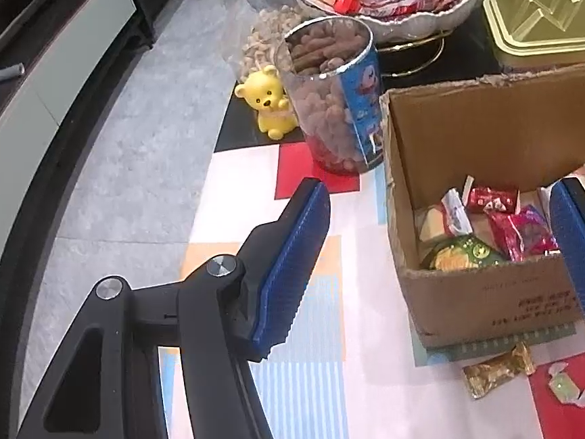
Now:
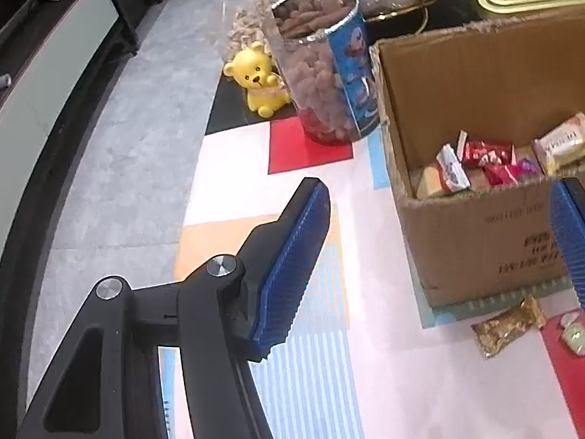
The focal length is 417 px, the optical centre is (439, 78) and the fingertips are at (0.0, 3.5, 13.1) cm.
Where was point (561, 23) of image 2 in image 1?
[576, 79]
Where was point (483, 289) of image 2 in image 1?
[477, 335]
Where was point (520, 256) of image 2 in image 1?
[514, 313]
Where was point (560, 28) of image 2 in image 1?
[575, 83]
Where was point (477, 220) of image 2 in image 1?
[473, 288]
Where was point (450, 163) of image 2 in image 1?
[454, 208]
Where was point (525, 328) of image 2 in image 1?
[513, 374]
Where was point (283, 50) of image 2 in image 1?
[294, 83]
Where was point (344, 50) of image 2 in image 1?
[355, 88]
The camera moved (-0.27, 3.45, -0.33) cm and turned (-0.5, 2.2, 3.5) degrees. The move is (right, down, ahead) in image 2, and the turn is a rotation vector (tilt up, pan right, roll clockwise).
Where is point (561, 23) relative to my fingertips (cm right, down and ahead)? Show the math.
Same point in image 1: (576, 79)
Lens distortion: small
Corrected for the turn = (576, 79) rotated by (0.5, -2.2, -3.5) degrees = (558, 68)
Shift in y = 68 - 23 = 45 px
Pixels from centre = 68 - 78 = -10 px
Depth = (focal length · move down - pixels from centre · move ahead) / shift = (417 · 3.45 - (-10) · (-0.33)) / 45 = (1438.65 - 3.3) / 45 = 1435.35 / 45 = 31.9 cm
Right of the camera ≈ 9.7 cm
Down from the camera ≈ -4.4 cm
From the fingertips = (right, down, depth) - fingertips = (9.7, -4.4, 31.9) - (0.0, 3.5, 13.1) = (9.7, -7.9, 18.8) cm
Would the fingertips close on that exact spot? no
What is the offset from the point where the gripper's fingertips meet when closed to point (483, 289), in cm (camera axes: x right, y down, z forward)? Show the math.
Same point in image 1: (477, 335)
Lens distortion: too large to triangulate
Estimated depth ≈ 26.9 cm
Right of the camera ≈ 3.1 cm
Down from the camera ≈ 15.0 cm
From the fingertips = (right, down, depth) - fingertips = (3.1, 15.0, 26.9) - (0.0, 3.5, 13.1) = (3.1, 11.5, 13.8) cm
Would the fingertips close on that exact spot? no
